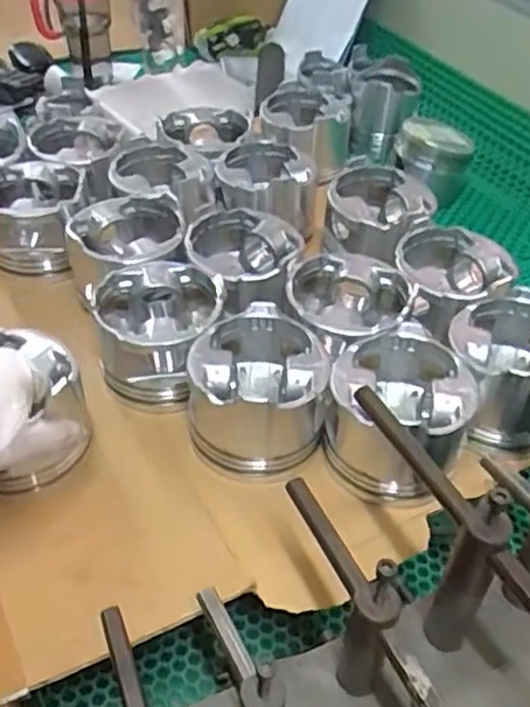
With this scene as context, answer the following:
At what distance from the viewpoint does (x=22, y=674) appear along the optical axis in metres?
0.40

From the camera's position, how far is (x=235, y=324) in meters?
0.55

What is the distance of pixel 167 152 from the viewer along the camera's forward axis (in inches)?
29.24

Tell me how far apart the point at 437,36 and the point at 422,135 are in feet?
1.77

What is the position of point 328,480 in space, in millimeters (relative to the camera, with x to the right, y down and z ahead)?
(48, 95, 530)

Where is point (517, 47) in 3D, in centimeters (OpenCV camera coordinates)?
(51.1, -61.7, 147.6)

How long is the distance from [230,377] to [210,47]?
102.7 cm

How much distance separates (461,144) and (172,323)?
2.073ft

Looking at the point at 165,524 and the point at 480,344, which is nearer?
the point at 165,524

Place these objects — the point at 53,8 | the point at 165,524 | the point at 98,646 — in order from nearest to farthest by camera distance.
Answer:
the point at 98,646, the point at 165,524, the point at 53,8

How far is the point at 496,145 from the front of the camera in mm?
1057

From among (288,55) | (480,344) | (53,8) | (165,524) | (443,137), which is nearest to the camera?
(165,524)

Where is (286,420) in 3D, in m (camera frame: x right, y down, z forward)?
(0.015, 0.046, 0.485)

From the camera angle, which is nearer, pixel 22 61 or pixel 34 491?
pixel 34 491

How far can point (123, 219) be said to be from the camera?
0.66 metres

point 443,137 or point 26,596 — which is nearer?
point 26,596

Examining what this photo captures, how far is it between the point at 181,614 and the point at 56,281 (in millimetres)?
378

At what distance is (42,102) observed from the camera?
3.381 feet

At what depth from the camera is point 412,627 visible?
1.378 ft

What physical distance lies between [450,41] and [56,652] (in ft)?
4.55

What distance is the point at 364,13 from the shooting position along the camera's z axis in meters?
1.32

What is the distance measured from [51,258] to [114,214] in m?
0.08

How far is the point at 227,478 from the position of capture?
513 mm
